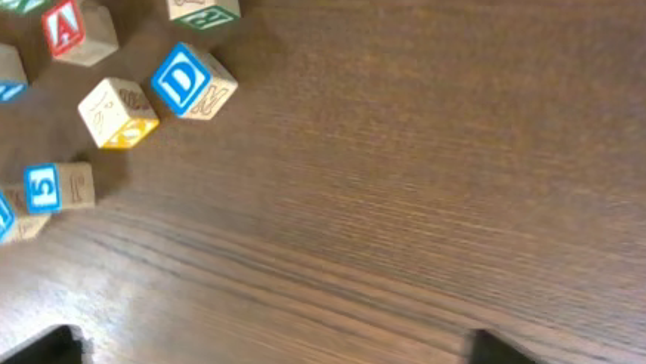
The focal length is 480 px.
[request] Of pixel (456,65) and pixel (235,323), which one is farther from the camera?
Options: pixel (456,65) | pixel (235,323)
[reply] pixel (235,323)
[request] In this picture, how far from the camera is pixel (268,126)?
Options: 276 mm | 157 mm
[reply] 276 mm
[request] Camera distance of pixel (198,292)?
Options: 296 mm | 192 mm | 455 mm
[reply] 296 mm
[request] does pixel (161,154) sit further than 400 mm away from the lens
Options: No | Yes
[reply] No
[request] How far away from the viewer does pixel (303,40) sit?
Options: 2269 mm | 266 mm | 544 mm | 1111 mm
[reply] 266 mm
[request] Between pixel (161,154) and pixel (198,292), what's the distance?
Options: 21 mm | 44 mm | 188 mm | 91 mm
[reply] 91 mm
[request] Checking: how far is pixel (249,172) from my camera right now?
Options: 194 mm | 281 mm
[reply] 281 mm
